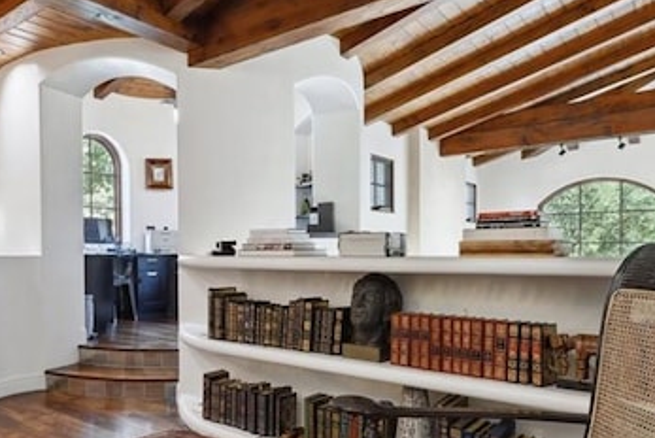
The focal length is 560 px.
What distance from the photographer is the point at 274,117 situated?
410 cm

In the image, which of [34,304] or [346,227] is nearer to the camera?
[34,304]

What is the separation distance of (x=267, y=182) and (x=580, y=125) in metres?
4.57

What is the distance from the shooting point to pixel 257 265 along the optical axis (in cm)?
314

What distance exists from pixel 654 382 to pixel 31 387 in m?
4.33

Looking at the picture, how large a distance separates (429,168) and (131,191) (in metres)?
4.13

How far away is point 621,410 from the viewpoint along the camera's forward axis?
1669mm

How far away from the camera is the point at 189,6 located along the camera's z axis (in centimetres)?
329

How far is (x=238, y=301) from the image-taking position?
336 cm

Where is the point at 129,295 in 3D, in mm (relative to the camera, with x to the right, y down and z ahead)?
(-2443, 941, 6501)

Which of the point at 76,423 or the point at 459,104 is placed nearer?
the point at 76,423

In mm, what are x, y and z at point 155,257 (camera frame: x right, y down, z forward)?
(-2190, 492, 6798)

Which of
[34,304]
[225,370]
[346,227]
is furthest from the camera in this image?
[346,227]

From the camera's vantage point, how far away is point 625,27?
5.84 meters

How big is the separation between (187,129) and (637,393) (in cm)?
308

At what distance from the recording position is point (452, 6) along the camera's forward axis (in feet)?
14.9

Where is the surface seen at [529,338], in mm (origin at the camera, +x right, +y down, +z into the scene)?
(772, 483, 2379)

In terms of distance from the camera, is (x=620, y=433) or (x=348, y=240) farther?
(x=348, y=240)

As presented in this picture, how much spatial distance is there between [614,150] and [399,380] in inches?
371

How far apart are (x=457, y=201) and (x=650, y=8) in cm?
413

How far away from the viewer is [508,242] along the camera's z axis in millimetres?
2491

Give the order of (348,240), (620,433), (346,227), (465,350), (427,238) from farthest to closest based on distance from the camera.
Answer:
(427,238)
(346,227)
(348,240)
(465,350)
(620,433)

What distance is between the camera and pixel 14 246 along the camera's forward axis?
4.57 meters
